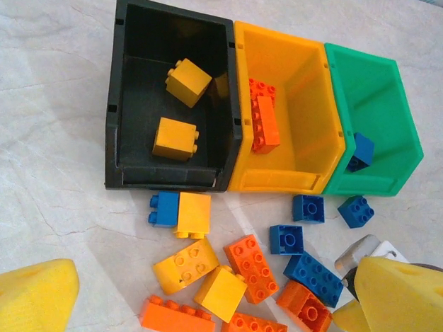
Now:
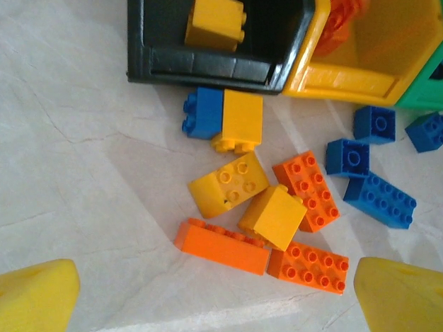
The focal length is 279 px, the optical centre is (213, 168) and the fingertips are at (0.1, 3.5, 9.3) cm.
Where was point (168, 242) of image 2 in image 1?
[133, 316]
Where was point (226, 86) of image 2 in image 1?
[181, 189]
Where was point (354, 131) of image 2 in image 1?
[293, 213]
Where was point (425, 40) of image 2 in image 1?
[333, 150]
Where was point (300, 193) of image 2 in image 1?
[243, 271]
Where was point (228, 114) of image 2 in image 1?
[183, 211]
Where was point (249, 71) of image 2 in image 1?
[199, 177]
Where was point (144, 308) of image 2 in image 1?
out of view
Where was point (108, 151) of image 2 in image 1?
[88, 241]
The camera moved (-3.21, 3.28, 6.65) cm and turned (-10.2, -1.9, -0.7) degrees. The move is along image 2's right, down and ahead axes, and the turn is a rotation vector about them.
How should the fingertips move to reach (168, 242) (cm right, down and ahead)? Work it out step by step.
Same point in image 1: (133, 316)
Lens distortion: small
Without the rotation = (133, 316) rotated by (10.2, 1.9, 0.7) degrees = (147, 256)
Parallax in x = 147 - 168 = -21 px
Pixels from centre = 147 - 213 = -66 px
Depth = (focal length · move right - pixels from centre · move ahead) / parallax = (279 · (-3.21) - (-66) · 6.65) / (-21) = (-895.59 - (-438.9)) / (-21) = -456.69 / (-21) = 21.7 cm
Right of the camera = (x - centre x) · depth / focal length = (168 - 213) · 21.7 / 279 = -3.5 cm
Down from the camera = (y - centre y) · depth / focal length = (242 - 168) · 21.7 / 279 = 5.8 cm
Offset = (right, down, depth) - fingertips = (-3.5, 5.8, 21.7) - (0.1, 3.5, 9.3) = (-3.6, 2.3, 12.4) cm
Between the fingers? no
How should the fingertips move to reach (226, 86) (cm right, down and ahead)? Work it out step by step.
Same point in image 1: (181, 189)
Lens distortion: small
Without the rotation = (181, 189) rotated by (10.2, 1.9, 0.7) degrees = (190, 139)
Parallax in y = 139 - 86 = 53 px
Pixels from centre = 139 - 168 = -29 px
Depth = (focal length · move down - pixels from centre · move ahead) / parallax = (279 · 3.28 - (-29) · 6.65) / 53 = (915.12 - (-192.85)) / 53 = 1107.97 / 53 = 20.9 cm
Right of the camera = (x - centre x) · depth / focal length = (226 - 213) · 20.9 / 279 = 1.0 cm
Down from the camera = (y - centre y) · depth / focal length = (86 - 168) · 20.9 / 279 = -6.1 cm
Offset = (right, down, depth) - fingertips = (1.0, -6.1, 20.9) - (0.1, 3.5, 9.3) = (0.9, -9.6, 11.6) cm
Between the fingers? no
